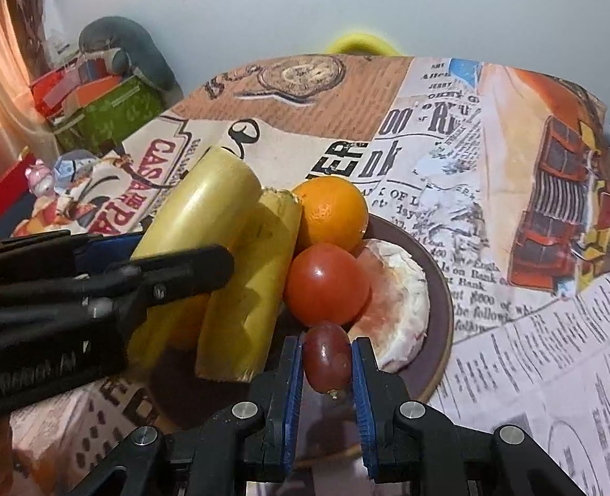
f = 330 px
Operator: What's the camera-distance offset of the newspaper-print tablecloth at x=570, y=351 beyond the dark red grape at x=327, y=360? Measure in inches.
Robot: 1.0 inches
Operator: which is deeper the surface at x=190, y=176 or the red tomato at x=327, y=283
Robot: the red tomato at x=327, y=283
Operator: In terms of depth, which comes first from the camera: the surface at x=369, y=20 or the surface at x=491, y=356?
Robot: the surface at x=491, y=356
Operator: Is the surface at x=371, y=395 at a shallower depth than the surface at x=177, y=371? Return a boolean.
Robot: true
Operator: The surface at x=315, y=284 vs the surface at x=411, y=104: is the first one nearer the camera? Return a boolean.
Robot: true
